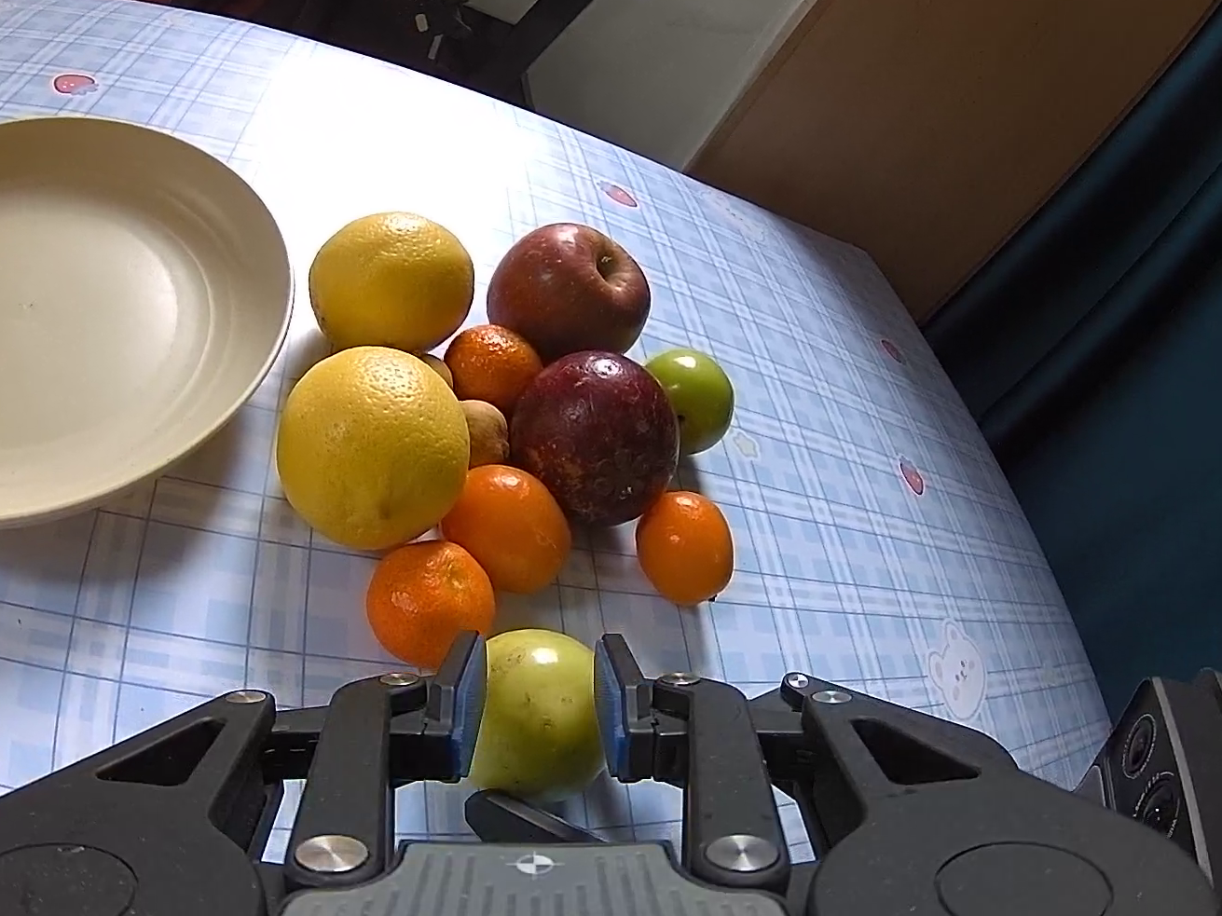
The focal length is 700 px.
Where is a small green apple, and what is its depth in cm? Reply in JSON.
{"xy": [694, 398], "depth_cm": 27.5}
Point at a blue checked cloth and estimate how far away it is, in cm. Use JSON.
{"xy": [876, 541], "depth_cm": 34.9}
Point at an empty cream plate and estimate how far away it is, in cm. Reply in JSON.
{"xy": [28, 309], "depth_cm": 18.7}
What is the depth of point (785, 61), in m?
0.553
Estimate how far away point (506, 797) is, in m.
0.158
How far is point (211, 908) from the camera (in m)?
0.048
